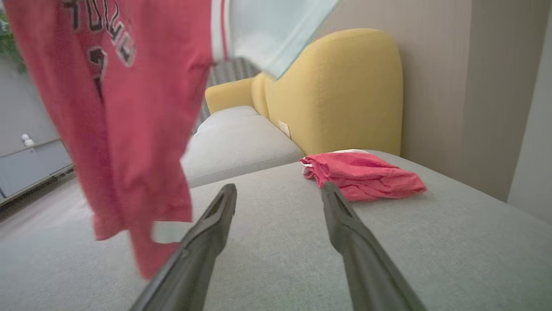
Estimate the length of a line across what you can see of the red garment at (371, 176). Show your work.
Actual span ~ 19.0 cm
Edge pixels: (305, 176), (418, 176)
Span in the image = 418 - 305 = 113 px
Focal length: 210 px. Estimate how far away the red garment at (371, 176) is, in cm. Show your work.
Distance from the camera = focal length * actual span / span in the image = 210 * 19.0 / 113 = 35.3 cm
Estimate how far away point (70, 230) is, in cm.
42.3
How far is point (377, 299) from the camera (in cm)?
5.8
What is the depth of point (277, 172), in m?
0.496
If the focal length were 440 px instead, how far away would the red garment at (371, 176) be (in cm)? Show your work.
Distance from the camera = focal length * actual span / span in the image = 440 * 19.0 / 113 = 74.0 cm
